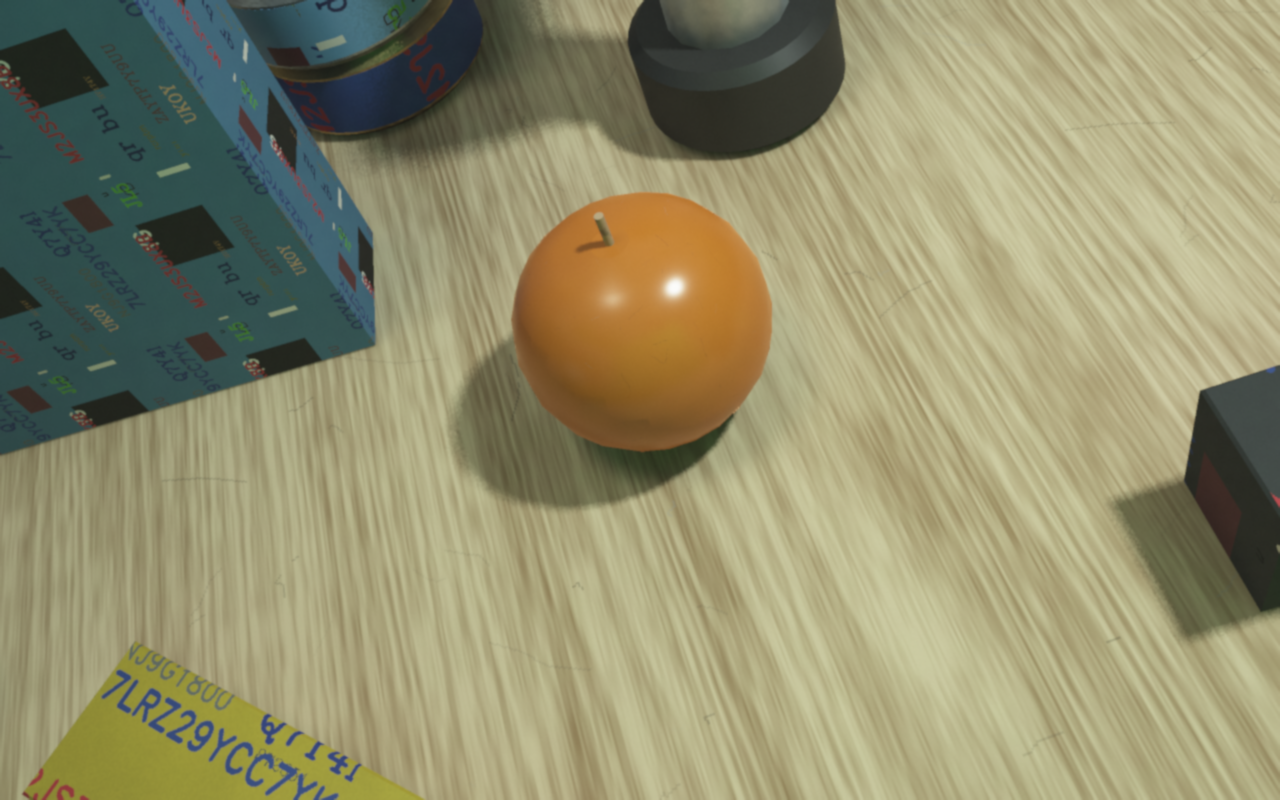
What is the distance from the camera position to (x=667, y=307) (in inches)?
12.21

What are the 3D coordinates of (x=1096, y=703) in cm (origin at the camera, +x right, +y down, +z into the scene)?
(10.5, 7.0, 28.8)

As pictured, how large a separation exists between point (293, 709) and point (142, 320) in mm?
132

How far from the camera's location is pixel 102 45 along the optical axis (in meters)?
0.310

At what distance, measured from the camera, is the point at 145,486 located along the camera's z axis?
0.403 m

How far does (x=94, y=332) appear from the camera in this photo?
0.388m

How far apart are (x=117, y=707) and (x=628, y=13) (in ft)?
1.009

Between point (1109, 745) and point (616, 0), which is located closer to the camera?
point (1109, 745)

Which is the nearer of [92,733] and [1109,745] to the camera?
[1109,745]

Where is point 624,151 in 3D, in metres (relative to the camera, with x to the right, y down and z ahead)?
(-0.005, -0.087, 0.435)

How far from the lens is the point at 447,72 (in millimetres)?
468

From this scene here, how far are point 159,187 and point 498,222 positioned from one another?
11.9 centimetres

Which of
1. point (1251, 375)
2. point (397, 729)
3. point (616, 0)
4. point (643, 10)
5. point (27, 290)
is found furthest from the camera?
point (616, 0)

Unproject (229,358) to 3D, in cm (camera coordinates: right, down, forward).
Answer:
(-13.4, -1.4, 40.6)

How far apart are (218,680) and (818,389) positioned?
0.621 ft

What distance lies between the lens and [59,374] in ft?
1.313

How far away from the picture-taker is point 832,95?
1.363 feet

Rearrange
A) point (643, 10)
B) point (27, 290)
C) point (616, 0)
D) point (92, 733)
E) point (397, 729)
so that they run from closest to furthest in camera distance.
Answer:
point (92, 733), point (397, 729), point (27, 290), point (643, 10), point (616, 0)

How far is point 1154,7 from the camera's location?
40.9 cm

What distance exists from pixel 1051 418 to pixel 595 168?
0.597 ft

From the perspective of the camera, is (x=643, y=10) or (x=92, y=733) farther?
(x=643, y=10)

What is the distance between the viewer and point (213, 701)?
0.303m

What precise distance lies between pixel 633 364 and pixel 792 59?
0.447ft
